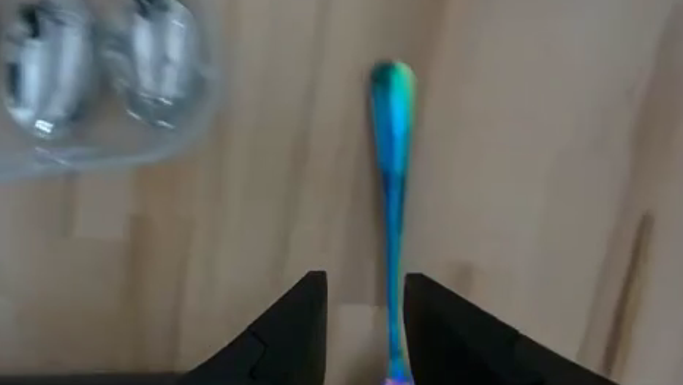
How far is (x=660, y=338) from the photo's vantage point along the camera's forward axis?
259 mm

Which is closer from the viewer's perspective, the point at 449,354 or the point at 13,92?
the point at 449,354

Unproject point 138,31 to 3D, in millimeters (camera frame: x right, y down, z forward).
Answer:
(-75, -59, 175)

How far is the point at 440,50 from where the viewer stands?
0.686ft

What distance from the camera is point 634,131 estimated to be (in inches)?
9.25

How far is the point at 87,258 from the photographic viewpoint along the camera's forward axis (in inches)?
7.54

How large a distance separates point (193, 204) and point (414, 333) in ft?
0.43

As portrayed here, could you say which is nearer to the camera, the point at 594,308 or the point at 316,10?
the point at 316,10

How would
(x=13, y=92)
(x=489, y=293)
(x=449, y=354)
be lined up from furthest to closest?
(x=489, y=293) → (x=13, y=92) → (x=449, y=354)

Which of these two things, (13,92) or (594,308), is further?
(594,308)

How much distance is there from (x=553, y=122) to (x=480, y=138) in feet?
0.12

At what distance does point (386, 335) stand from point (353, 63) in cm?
12.6

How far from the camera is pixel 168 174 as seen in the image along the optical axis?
19.3 centimetres

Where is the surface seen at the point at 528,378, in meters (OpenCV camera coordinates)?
(0.024, 0.024, 0.060)

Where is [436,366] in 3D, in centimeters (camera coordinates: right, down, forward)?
(1.7, 3.1, 8.3)

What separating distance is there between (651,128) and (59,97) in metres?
0.26

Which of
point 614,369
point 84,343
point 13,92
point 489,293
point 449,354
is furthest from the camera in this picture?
point 614,369

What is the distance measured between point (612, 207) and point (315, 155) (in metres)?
0.15

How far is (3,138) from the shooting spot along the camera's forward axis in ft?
0.59

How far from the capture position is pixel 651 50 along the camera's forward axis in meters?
0.23

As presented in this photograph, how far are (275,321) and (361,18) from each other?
0.511 feet

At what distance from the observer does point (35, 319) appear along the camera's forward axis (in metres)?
0.19

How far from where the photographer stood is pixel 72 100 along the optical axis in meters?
0.17
